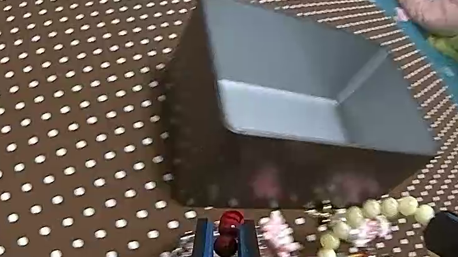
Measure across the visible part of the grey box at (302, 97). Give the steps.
True size ≈ 11.5 cm
Endpoints: (302, 18), (302, 206)
Apparent size = 206 - 18 = 188 px
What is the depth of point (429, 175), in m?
0.315
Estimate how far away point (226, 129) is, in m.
0.155
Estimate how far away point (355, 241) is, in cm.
23.3
